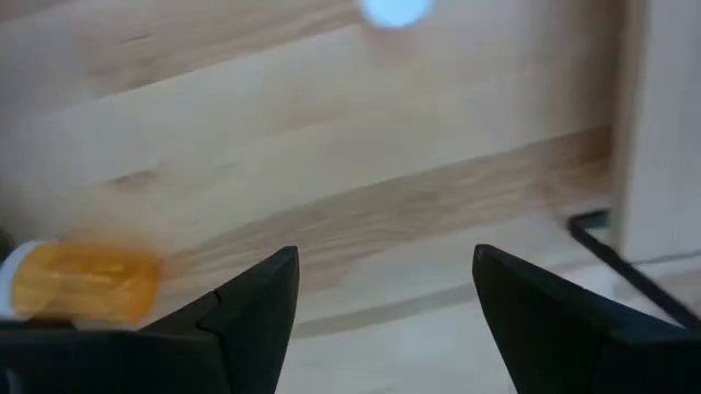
Operator: Give me the depth of the spot at pixel (114, 48). (in mm) Format: JSON
Robot: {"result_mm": 181}
Operator: Give me the depth of the spot at pixel (14, 236). (in mm) Format: JSON
Robot: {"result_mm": 220}
Operator: Give me the depth of the spot at pixel (255, 369). (in mm) Format: JSON
Robot: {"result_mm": 73}
Operator: Give me the depth of the spot at pixel (294, 101). (in mm) Format: JSON
Robot: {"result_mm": 194}
Operator: Give me the depth of the spot at pixel (506, 77). (in mm) Format: JSON
Robot: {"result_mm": 192}
